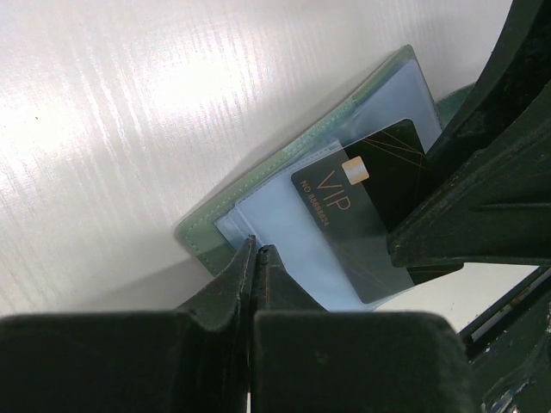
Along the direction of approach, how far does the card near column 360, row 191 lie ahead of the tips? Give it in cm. 2.0 cm
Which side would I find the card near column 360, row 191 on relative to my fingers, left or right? Right
